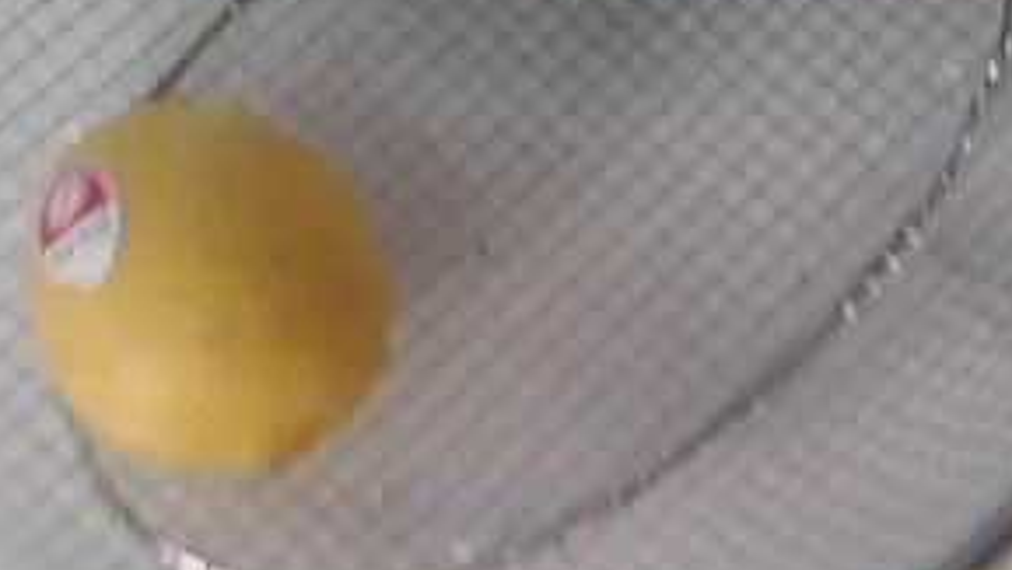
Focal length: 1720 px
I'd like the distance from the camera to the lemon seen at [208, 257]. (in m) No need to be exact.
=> 0.27 m
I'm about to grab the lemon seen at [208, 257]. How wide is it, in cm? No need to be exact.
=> 6 cm
